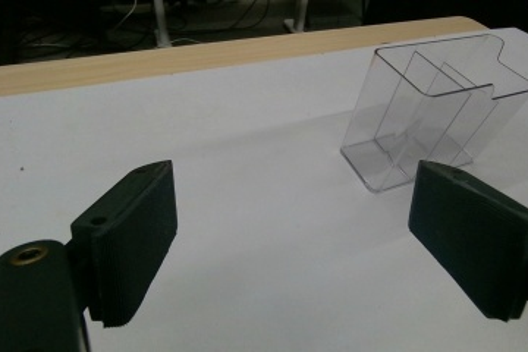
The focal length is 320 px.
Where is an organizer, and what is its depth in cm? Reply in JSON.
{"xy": [442, 94], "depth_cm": 20.5}
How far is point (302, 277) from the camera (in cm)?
22.2
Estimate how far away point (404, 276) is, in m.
0.229
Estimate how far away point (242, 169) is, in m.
0.282
